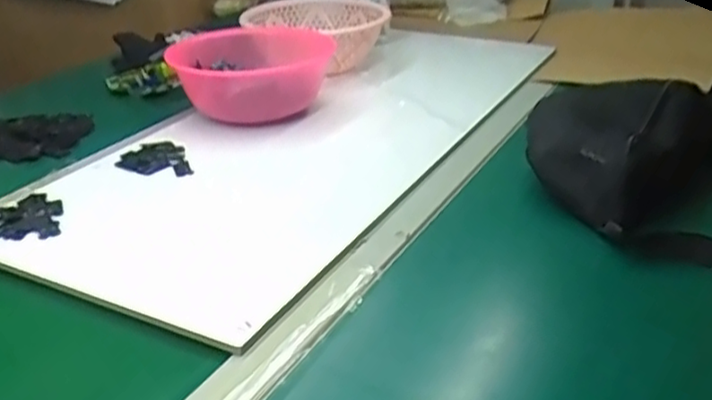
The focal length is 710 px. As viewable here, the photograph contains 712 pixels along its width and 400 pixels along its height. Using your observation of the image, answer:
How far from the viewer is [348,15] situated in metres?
1.030

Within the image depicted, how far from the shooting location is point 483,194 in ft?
2.018

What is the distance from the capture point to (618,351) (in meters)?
0.604

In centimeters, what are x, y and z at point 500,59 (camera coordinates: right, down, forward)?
(18.6, -18.0, 91.6)

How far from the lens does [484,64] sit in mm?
931

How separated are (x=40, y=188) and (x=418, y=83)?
52.9 centimetres

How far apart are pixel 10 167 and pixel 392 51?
1.954ft

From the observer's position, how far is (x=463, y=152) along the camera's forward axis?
761 mm

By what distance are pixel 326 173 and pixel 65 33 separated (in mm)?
894

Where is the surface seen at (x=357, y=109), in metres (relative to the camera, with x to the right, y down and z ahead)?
(0.002, -0.108, 0.856)

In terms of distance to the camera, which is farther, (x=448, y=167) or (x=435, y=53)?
(x=435, y=53)

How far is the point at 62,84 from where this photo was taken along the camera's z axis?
1.060 m

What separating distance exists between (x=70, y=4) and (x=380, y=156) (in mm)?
897

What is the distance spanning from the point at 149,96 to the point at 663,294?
646mm

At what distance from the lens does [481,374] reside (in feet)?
1.500

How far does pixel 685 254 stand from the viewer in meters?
0.550

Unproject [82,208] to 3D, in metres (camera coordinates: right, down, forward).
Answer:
(-0.245, 0.008, 0.638)

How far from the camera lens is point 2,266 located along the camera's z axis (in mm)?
562

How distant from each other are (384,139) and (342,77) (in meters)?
0.159

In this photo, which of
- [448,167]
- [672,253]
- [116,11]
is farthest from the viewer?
[116,11]

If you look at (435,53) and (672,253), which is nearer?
(672,253)

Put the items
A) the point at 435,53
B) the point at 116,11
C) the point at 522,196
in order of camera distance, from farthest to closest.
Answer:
the point at 116,11 > the point at 435,53 > the point at 522,196

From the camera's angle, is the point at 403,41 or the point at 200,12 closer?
the point at 403,41
